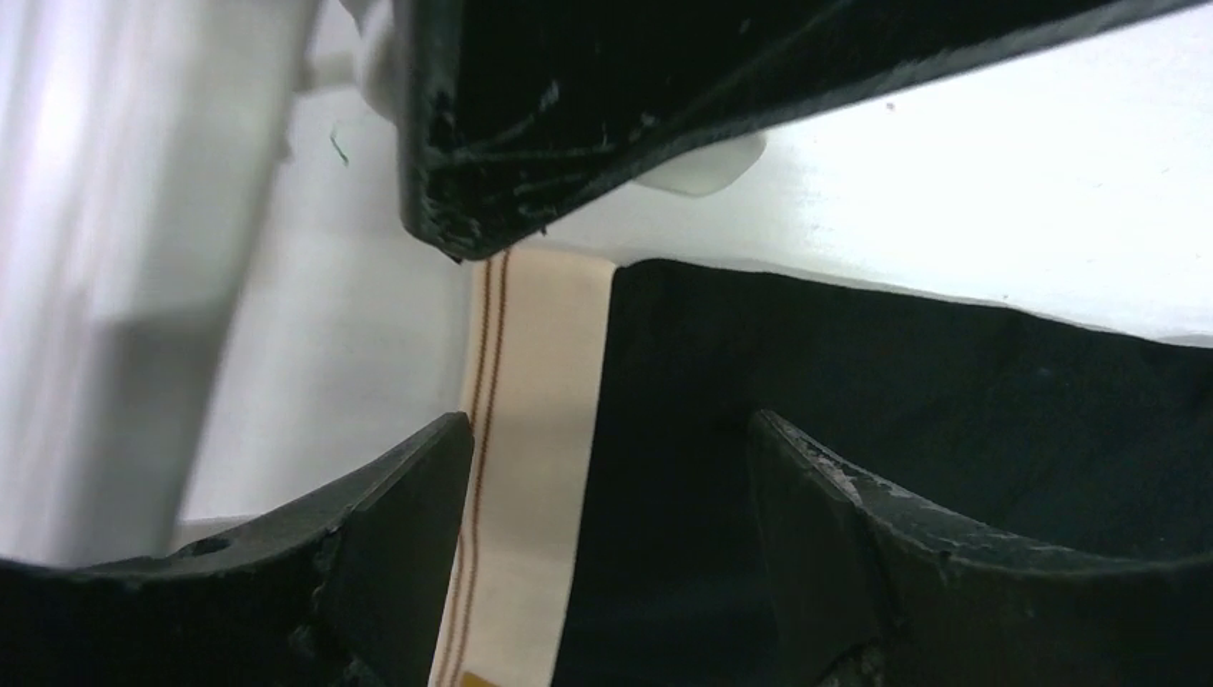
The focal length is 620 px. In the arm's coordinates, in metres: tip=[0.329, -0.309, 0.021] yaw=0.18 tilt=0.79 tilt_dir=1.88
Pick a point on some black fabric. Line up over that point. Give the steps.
Black fabric: at (1033, 418)
Spot straight below the gripper: (614, 411)
Offset right in the image: about 0.104 m
Offset up in the image: about -0.001 m
Image right, in the arm's axes = (cos(yaw), sin(yaw)) = (cos(0.18), sin(0.18)) = (0.984, 0.179)
Image up, in the arm's axes = (-sin(yaw), cos(yaw)) = (-0.179, 0.984)
Move = offset right * image right + offset up * image up = 0.104 * (0.984, 0.179) + (-0.001) * (-0.179, 0.984) = (0.103, 0.018) m
New position = tip + move = (0.329, -0.309) + (0.103, 0.018) = (0.432, -0.291) m
Length of the move = sqrt(0.103^2 + 0.018^2) = 0.105 m
Lined up before moving (within 0.02 m)? 0.105 >= 0.02, so no
